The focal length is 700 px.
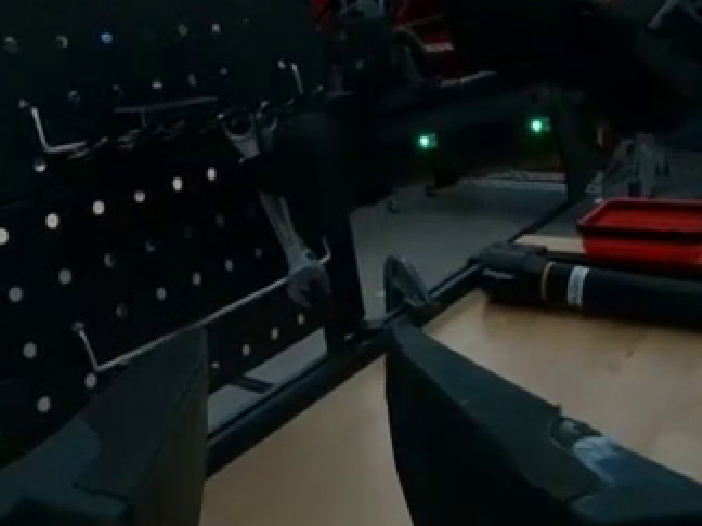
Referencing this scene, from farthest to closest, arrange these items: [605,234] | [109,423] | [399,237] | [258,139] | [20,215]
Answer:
[399,237] > [605,234] > [258,139] > [20,215] > [109,423]

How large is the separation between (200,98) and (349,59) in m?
0.112

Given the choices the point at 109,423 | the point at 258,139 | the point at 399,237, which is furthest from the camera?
the point at 399,237

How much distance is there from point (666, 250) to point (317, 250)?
35.2 cm

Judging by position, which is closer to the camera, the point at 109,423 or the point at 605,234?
the point at 109,423

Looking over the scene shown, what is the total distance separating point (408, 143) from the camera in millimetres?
400

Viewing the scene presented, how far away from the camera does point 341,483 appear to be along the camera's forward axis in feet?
1.427

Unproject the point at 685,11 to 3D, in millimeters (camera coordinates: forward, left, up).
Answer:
(381, -168, 128)

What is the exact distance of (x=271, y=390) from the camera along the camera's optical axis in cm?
51.5

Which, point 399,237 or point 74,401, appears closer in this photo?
point 74,401

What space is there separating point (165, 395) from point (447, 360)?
3.8 cm

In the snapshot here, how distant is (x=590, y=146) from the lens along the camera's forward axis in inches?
15.51

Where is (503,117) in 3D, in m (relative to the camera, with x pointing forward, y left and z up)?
(0.383, -0.078, 0.077)

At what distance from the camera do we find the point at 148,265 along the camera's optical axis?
42.4cm

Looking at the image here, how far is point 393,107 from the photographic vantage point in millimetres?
403

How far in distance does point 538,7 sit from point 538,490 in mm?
339

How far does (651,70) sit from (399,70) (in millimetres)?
125

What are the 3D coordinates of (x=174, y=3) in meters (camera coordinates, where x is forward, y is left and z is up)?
(0.437, 0.114, 0.169)

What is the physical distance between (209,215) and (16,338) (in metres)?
0.158

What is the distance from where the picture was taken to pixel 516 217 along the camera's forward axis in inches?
124.10

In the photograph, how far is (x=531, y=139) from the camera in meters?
0.383

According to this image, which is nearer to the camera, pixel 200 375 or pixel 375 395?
pixel 200 375

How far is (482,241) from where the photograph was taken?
2.874 meters
